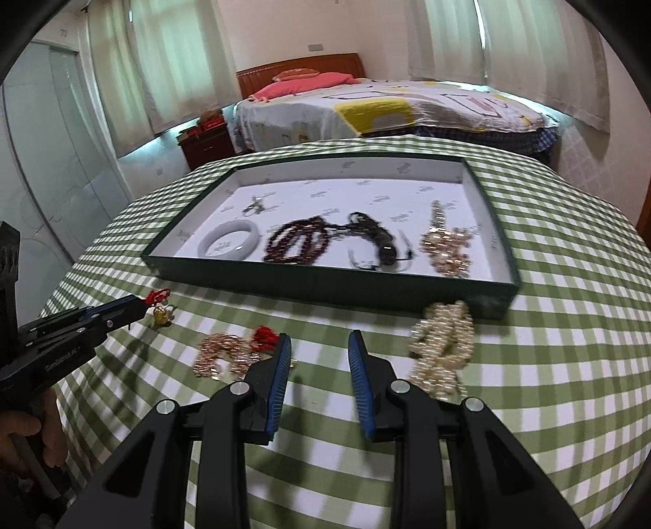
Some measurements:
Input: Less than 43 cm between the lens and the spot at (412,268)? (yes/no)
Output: yes
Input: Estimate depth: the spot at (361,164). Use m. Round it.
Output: I'd say 0.29 m.
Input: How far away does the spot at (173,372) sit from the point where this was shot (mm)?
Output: Somewhere near 152 mm.
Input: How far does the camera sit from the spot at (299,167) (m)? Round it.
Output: Somewhere near 0.32 m.
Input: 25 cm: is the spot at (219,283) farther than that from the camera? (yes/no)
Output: no
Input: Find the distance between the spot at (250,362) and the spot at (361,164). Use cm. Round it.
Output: Close to 26 cm.
